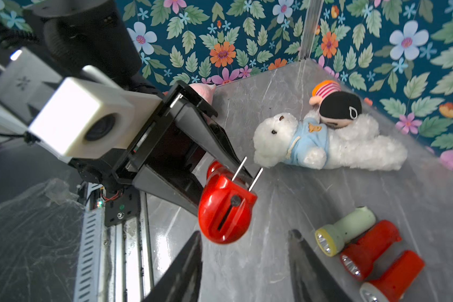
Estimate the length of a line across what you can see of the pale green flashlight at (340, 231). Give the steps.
True size: about 12.5 cm
Opposite edges: (319, 247), (370, 210)
Size in the image = sqrt((370 - 319)^2 + (247 - 210)^2) = 63 px
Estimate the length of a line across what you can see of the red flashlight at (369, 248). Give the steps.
True size: about 12.3 cm
Opposite edges: (348, 270), (393, 225)
Size in the image = sqrt((393 - 348)^2 + (270 - 225)^2) = 64 px
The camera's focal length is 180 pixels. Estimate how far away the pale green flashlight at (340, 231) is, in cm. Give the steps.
Depth = focal length * true size / size in the image = 180 * 12.5 / 63 = 35.7 cm
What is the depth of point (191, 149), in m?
0.188
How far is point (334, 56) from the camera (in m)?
0.688
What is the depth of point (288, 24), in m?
0.702
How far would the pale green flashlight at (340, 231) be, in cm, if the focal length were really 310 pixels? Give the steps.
Depth = focal length * true size / size in the image = 310 * 12.5 / 63 = 61.5 cm
